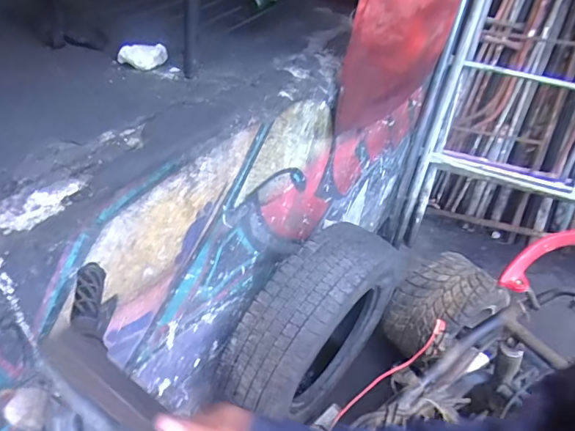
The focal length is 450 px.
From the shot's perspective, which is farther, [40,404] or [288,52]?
[288,52]

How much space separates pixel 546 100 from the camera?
246.5 cm

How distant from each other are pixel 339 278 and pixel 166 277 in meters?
0.42

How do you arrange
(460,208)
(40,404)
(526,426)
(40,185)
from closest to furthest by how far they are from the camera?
(526,426), (40,404), (40,185), (460,208)

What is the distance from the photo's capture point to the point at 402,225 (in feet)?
7.81

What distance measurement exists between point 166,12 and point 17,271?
59.9 cm

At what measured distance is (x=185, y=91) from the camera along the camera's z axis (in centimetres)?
90.3

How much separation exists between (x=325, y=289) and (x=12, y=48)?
910 millimetres

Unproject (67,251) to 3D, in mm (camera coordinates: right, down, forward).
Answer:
(-316, 52, 641)

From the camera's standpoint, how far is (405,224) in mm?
2385

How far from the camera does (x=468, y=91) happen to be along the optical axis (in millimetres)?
2405

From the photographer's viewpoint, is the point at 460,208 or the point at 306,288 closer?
the point at 306,288

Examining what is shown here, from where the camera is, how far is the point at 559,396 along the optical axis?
1.132ft

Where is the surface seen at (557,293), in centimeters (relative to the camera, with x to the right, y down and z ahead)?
(64.5, 18.6, 106.3)

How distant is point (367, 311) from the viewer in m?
1.50

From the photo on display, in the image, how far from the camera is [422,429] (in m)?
0.40

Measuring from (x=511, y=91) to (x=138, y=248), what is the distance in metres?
2.29

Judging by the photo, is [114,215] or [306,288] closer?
[114,215]

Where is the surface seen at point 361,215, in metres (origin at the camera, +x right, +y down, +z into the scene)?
(0.348, 0.002, 2.084)

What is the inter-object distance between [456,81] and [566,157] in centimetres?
64.5

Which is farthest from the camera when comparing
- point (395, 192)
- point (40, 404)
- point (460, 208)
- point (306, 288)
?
point (460, 208)

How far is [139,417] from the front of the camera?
404mm

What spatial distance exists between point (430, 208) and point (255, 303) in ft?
5.27
